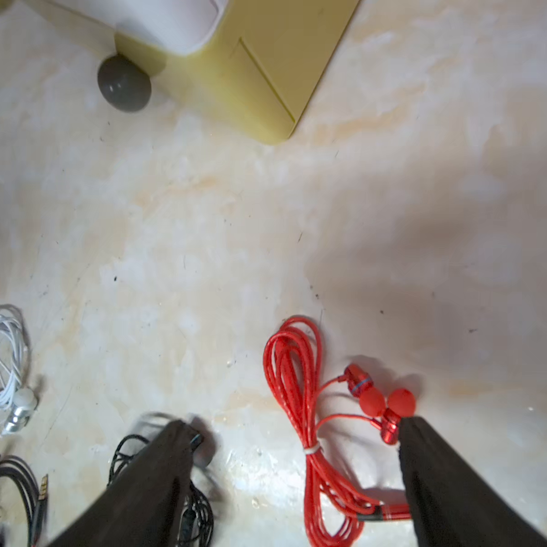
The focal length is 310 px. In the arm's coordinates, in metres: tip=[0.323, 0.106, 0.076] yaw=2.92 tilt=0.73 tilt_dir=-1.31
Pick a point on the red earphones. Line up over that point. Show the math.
Red earphones: pixel (291, 379)
Spot straight below the gripper: (343, 397)
Offset right in the picture: about -0.025 m
Offset up in the picture: about 0.008 m
Picture right, in the arm's axes = (cos(yaw), sin(yaw)) = (cos(2.92), sin(2.92)) = (-0.976, 0.220)
Picture up, in the arm's axes = (-sin(yaw), cos(yaw)) = (-0.220, -0.976)
Move = offset right * picture right + offset up * picture up = -0.025 * (-0.976, 0.220) + 0.008 * (-0.220, -0.976) = (0.023, -0.013) m
New position = tip + move = (0.323, 0.106) + (0.023, -0.013) = (0.346, 0.093) m
Distance to move = sqrt(0.023^2 + (-0.013)^2) = 0.026 m
Already lined up (within 0.02 m)? 0.026 >= 0.02, so no
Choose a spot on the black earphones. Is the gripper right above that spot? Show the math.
Black earphones: pixel (202, 518)
Spot straight below the gripper: (343, 397)
Offset right in the picture: about -0.078 m
Offset up in the picture: about -0.065 m
Picture right, in the arm's axes = (cos(yaw), sin(yaw)) = (cos(2.92), sin(2.92)) = (-0.976, 0.220)
Picture up, in the arm's axes = (-sin(yaw), cos(yaw)) = (-0.220, -0.976)
Move = offset right * picture right + offset up * picture up = -0.078 * (-0.976, 0.220) + (-0.065) * (-0.220, -0.976) = (0.090, 0.046) m
New position = tip + move = (0.323, 0.106) + (0.090, 0.046) = (0.413, 0.152) m
Distance to move = sqrt(0.090^2 + 0.046^2) = 0.101 m
Lined up (within 0.02 m)? 0.101 >= 0.02, so no
